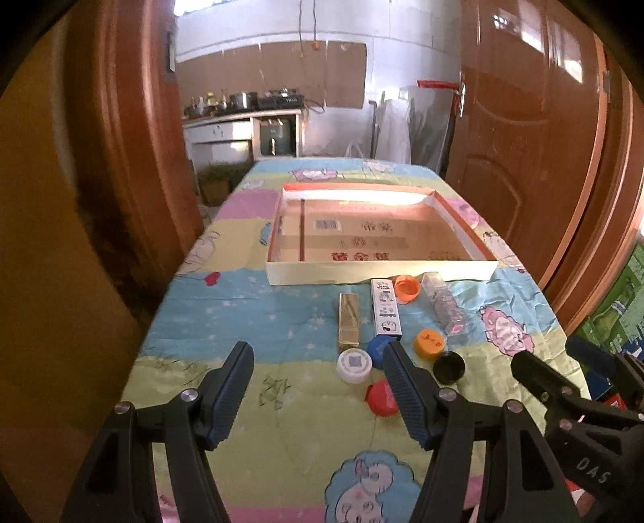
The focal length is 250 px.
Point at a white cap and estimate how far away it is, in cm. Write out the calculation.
Pixel: (354, 362)
Edge pixels: (336, 366), (372, 366)
Apparent size = 372 − 336 = 36 px
Actual size ≈ 3.0 cm
Distance = focal length × actual size / apparent size = 250 × 3.0 / 36 = 20.8 cm
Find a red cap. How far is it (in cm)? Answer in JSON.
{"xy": [381, 400], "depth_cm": 17.2}
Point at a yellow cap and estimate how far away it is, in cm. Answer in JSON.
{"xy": [430, 342], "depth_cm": 20.9}
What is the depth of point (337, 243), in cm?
33.1
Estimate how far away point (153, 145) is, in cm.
21.2
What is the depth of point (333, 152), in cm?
198.9
